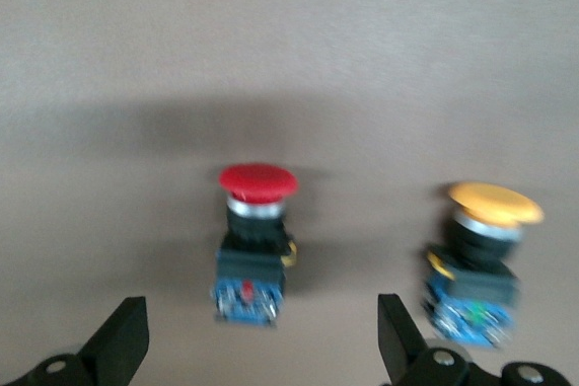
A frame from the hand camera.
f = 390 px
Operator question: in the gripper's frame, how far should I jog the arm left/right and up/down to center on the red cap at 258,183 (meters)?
0.003 meters to the left / 0.046 meters up.

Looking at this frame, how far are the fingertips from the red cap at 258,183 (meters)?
Roughly 0.053 meters.

